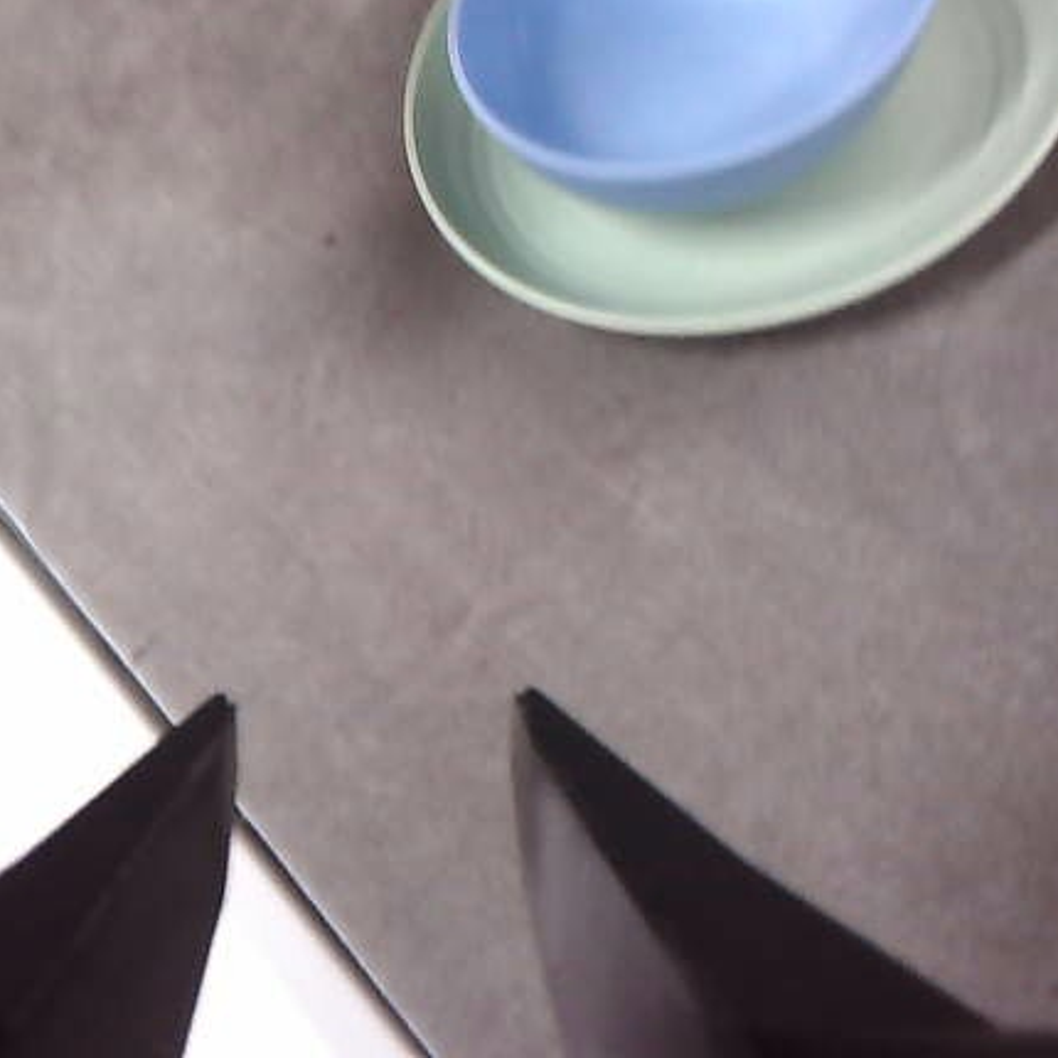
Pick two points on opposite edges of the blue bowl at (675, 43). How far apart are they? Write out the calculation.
Actual size: about 12.7 cm
Edges: (449, 44), (911, 44)
Apparent size = 911 - 449 = 462 px
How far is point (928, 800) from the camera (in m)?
0.266
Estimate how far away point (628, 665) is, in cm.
30.4
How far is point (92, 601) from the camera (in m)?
0.375
